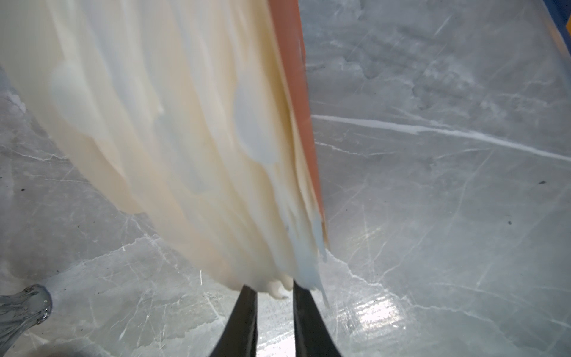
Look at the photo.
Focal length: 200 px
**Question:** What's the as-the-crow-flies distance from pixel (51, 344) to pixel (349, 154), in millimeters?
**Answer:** 298 mm

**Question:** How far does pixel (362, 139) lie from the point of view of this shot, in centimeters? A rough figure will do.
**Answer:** 14 cm

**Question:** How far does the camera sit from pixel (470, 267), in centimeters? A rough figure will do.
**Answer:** 14 cm

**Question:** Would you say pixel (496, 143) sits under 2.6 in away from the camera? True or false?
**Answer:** False

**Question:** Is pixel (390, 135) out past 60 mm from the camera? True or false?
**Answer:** True

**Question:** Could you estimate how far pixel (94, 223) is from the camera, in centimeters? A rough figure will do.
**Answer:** 17 cm

